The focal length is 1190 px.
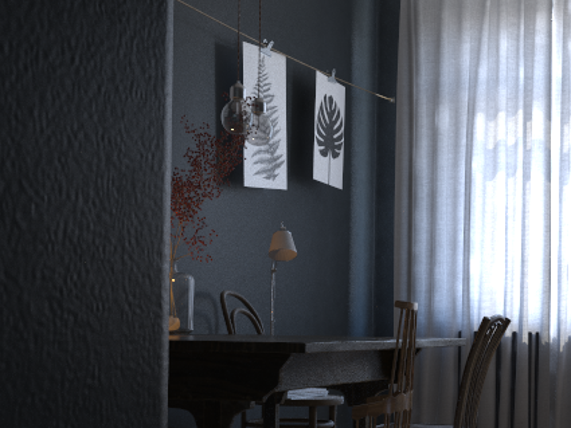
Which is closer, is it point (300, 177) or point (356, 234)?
point (300, 177)

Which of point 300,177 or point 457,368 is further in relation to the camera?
point 457,368

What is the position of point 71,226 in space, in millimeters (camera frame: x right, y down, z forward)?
(-231, 15, 1338)

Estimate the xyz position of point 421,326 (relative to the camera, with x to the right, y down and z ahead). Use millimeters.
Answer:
(804, 669, 7025)

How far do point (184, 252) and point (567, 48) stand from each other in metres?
2.77

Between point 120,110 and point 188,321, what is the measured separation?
10.4ft

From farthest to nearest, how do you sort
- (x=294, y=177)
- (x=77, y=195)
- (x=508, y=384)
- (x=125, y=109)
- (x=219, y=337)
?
(x=508, y=384) → (x=294, y=177) → (x=219, y=337) → (x=125, y=109) → (x=77, y=195)

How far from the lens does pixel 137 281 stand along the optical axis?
146cm

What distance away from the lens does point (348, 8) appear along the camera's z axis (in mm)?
7036

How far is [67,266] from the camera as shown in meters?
1.33

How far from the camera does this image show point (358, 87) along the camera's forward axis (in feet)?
22.5

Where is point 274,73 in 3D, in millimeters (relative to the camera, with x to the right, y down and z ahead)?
(-45, -675, 5875)

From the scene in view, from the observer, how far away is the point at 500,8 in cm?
700

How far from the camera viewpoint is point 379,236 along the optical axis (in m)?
7.33

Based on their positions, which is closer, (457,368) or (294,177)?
(294,177)

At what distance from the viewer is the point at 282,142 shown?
5.94 m

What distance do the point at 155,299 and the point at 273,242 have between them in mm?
3358

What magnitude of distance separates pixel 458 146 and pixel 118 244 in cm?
574

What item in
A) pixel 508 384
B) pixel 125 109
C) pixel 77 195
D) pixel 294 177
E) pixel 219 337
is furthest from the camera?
pixel 508 384

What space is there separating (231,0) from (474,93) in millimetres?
1880

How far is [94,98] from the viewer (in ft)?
4.55

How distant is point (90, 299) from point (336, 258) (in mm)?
5451

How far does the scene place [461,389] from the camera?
4100 millimetres
